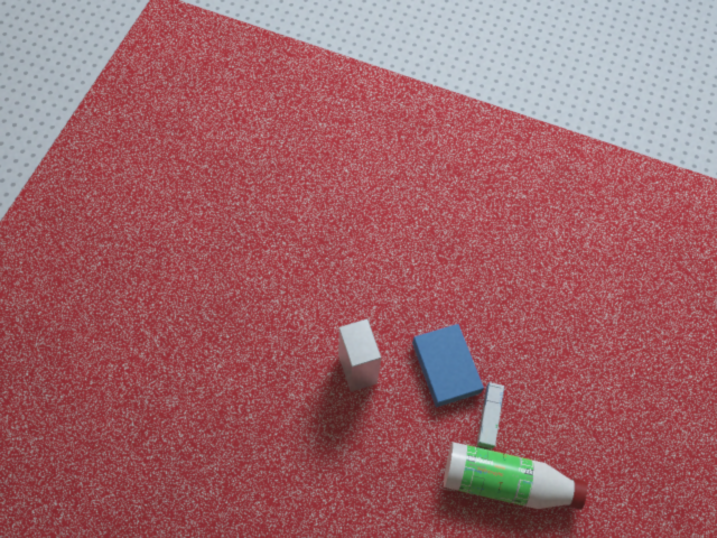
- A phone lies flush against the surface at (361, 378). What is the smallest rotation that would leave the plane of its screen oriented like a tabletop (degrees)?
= 90
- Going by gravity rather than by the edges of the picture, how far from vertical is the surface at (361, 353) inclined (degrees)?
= 90
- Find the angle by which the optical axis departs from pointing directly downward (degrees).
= 25
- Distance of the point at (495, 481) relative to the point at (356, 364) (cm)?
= 18.9
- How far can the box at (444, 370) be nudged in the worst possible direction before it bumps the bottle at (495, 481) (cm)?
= 4.7
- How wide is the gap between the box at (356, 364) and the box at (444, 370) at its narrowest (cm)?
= 5.5
